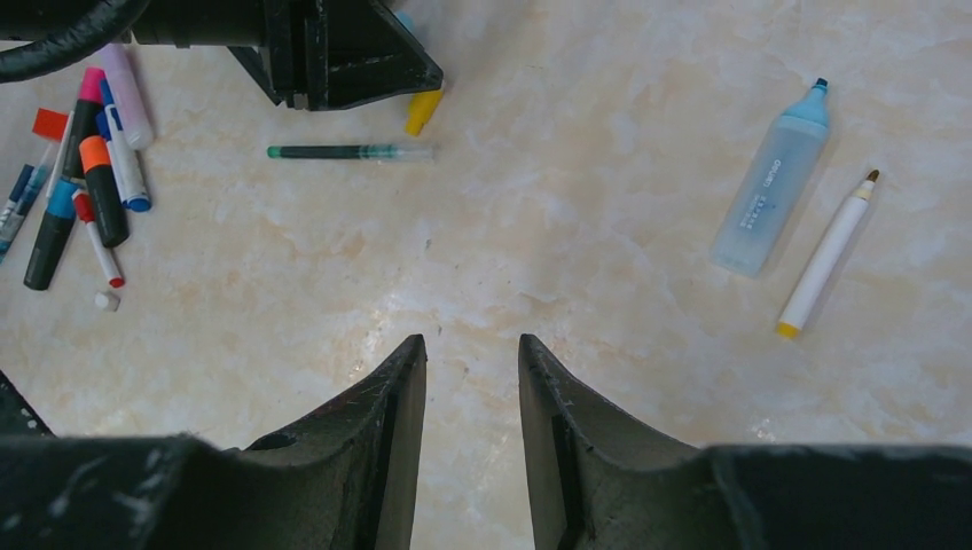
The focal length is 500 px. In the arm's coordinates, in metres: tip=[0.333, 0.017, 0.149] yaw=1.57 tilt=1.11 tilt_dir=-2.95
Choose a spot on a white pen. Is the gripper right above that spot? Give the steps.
White pen: pixel (852, 211)
Where the gripper would land: (566, 362)
Error right in the picture ≈ 0.140 m
Error up in the picture ≈ 0.067 m
Picture right, in the arm's axes = (cos(yaw), sin(yaw)) = (cos(1.57), sin(1.57)) = (0.001, 1.000)
Picture up, in the arm's axes = (-sin(yaw), cos(yaw)) = (-1.000, 0.001)
Move = error right · picture right + error up · picture up = 0.140 · (0.001, 1.000) + 0.067 · (-1.000, 0.001) = (-0.067, 0.140) m
Goal = tip + move = (0.333, 0.017) + (-0.067, 0.140) = (0.266, 0.157) m
Length of the move = √((-0.067)² + 0.140²) = 0.155 m
Lined up (within 0.02 m)? 0.155 ≥ 0.02, so no
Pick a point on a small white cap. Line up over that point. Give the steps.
Small white cap: pixel (106, 300)
Where the gripper would land: (566, 362)
Error right in the picture ≈ -0.391 m
Error up in the picture ≈ 0.055 m
Picture right, in the arm's axes = (cos(yaw), sin(yaw)) = (cos(1.57), sin(1.57)) = (0.001, 1.000)
Picture up, in the arm's axes = (-sin(yaw), cos(yaw)) = (-1.000, 0.001)
Move = error right · picture right + error up · picture up = -0.391 · (0.001, 1.000) + 0.055 · (-1.000, 0.001) = (-0.055, -0.391) m
Goal = tip + move = (0.333, 0.017) + (-0.055, -0.391) = (0.278, -0.374) m
Length of the move = √((-0.055)² + (-0.391)²) = 0.395 m
Lined up before moving (within 0.02 m)? 0.395 ≥ 0.02, so no
